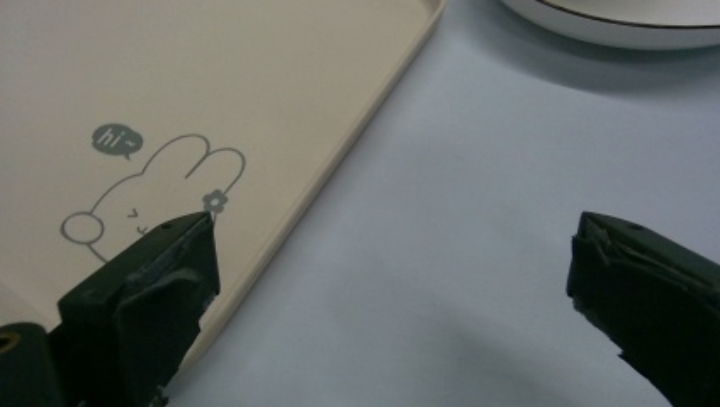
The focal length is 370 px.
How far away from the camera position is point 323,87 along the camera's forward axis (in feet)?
0.639

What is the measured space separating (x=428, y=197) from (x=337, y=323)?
0.065 meters

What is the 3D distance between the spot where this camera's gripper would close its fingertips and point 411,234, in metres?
0.042

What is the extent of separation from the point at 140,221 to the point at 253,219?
52 mm

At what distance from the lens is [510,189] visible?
159mm

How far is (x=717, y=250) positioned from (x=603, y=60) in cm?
11.0

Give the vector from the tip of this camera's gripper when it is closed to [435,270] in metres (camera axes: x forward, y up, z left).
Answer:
(0.031, -0.017, -0.021)

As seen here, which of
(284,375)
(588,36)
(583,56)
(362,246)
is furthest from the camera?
(583,56)

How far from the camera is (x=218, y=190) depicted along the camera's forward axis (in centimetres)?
16.5

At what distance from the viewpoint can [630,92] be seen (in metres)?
0.182

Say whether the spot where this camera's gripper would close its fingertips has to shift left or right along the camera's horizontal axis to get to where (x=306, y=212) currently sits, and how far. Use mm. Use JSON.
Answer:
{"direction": "left", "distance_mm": 32}

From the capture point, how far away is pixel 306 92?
194mm

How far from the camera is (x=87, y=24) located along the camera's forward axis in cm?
25.0

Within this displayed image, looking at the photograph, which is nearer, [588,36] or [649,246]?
[649,246]

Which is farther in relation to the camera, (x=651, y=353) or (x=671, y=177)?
(x=671, y=177)

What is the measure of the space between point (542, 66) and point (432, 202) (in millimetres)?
105

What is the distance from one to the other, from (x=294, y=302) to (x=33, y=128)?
18.3cm

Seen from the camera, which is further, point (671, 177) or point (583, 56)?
point (583, 56)

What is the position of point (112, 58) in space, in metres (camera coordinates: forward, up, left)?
(0.227, 0.091, 0.152)

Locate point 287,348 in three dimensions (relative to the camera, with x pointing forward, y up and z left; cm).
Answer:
(13.3, -5.2, 2.6)

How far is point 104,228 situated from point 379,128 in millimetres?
133

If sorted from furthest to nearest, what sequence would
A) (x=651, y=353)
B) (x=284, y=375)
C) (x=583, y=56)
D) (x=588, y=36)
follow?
(x=583, y=56) > (x=588, y=36) > (x=284, y=375) > (x=651, y=353)

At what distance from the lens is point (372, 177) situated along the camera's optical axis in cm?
16.8

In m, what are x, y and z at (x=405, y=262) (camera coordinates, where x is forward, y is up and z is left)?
(0.146, -0.023, -0.018)

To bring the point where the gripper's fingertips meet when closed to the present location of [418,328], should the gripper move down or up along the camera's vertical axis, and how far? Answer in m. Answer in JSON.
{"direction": "down", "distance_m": 0.037}

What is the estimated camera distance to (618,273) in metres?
0.074

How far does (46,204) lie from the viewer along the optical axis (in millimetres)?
171
